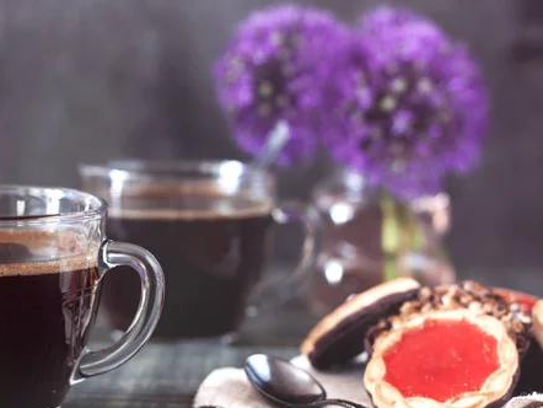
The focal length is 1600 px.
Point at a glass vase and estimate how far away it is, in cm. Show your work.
Pixel: (375, 240)
Edges: (321, 251), (450, 225)
Size in pixels = sqrt((450 - 321)^2 + (251 - 225)^2) = 132 px
Physical size ≈ 6.6 cm
Distance from the camera = focal length * physical size / size in pixels = 1600 * 6.6 / 132 = 80.0 cm
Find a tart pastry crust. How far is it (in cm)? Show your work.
Pixel: (458, 402)
Edges: (366, 390), (519, 363)
Size in pixels = sqrt((519 - 366)^2 + (390 - 363)^2) = 155 px
Physical size ≈ 5.6 cm
Distance from the camera = focal length * physical size / size in pixels = 1600 * 5.6 / 155 = 57.8 cm
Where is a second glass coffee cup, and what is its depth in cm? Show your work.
Pixel: (199, 240)
Edges: (81, 186), (300, 282)
Size in pixels = sqrt((300 - 81)^2 + (282 - 186)^2) = 239 px
Physical size ≈ 10.8 cm
Distance from the camera = focal length * physical size / size in pixels = 1600 * 10.8 / 239 = 72.3 cm
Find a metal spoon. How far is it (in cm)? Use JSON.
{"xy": [315, 398], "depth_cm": 60.0}
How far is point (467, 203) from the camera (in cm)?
101.2
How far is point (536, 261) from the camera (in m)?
1.023
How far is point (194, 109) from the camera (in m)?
0.998
